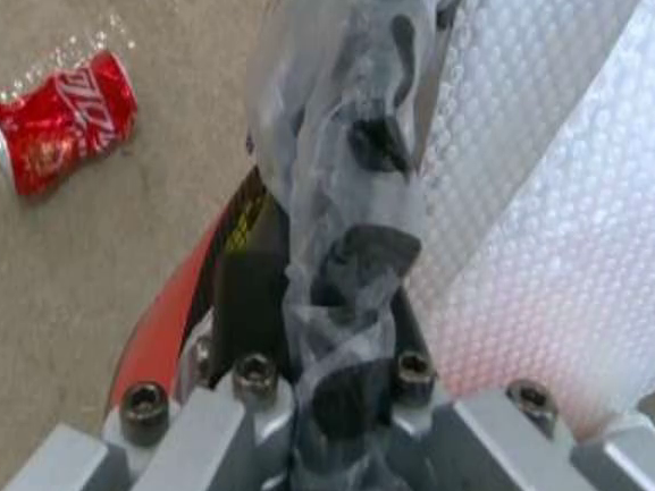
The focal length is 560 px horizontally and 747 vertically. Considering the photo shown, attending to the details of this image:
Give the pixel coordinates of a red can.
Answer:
(60, 121)

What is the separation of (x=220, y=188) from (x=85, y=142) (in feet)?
0.434

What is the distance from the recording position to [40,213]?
0.453 meters

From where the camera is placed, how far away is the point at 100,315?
0.452 m

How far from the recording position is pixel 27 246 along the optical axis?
440mm

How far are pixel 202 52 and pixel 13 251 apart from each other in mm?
248

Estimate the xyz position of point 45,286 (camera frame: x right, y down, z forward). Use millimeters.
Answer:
(-236, 26, 438)

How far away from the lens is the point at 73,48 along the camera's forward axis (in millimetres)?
513

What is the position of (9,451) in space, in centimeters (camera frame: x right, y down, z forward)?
(-24.2, 11.9, 39.3)

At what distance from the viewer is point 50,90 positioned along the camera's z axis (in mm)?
452

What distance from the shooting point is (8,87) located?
1.552 feet

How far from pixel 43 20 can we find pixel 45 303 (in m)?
0.218

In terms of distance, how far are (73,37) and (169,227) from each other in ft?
0.574

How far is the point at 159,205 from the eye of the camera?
19.84 inches

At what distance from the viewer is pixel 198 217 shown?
0.518m
